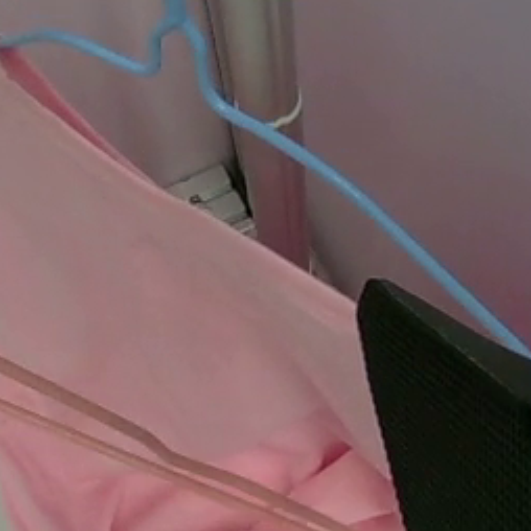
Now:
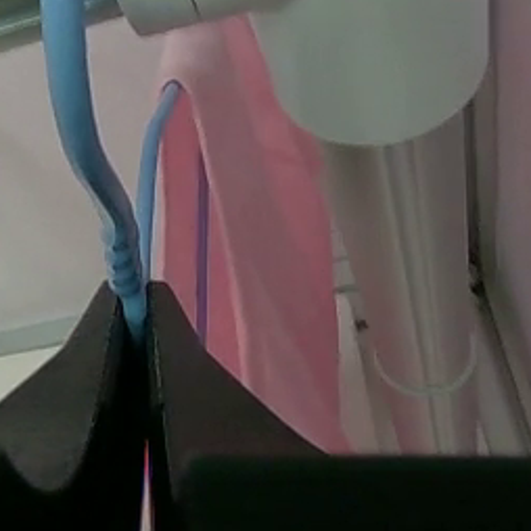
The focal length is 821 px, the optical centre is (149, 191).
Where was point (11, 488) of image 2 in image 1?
on the gripper
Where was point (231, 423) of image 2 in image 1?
on the gripper
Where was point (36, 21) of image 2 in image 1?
out of view
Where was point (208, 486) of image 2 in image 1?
on the gripper
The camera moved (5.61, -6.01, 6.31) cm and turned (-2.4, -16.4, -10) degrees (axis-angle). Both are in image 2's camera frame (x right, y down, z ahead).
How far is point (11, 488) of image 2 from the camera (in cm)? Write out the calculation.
Same point in image 1: it moves with the camera, so can't triangulate
Estimated depth ≈ 4.0 cm
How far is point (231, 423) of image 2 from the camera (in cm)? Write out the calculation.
Same point in image 1: it moves with the camera, so can't triangulate
Estimated depth ≈ 8.4 cm
